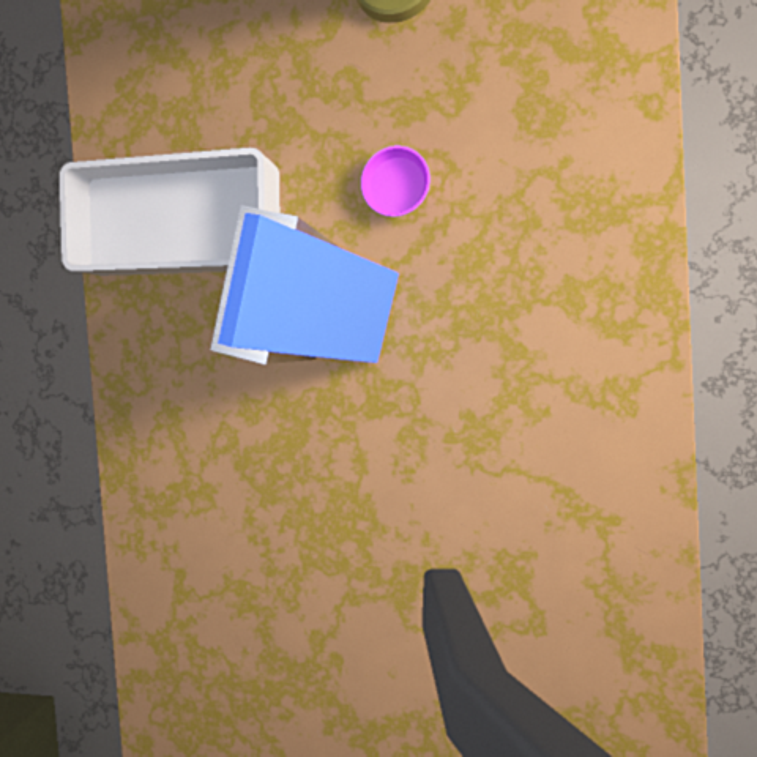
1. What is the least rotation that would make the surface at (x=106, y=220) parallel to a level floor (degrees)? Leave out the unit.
0
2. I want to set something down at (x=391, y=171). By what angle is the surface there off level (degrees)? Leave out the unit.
0
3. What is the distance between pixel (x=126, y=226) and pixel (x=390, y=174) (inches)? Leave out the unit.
12.1
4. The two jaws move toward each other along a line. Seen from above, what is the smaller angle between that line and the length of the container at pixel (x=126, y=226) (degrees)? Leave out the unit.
0
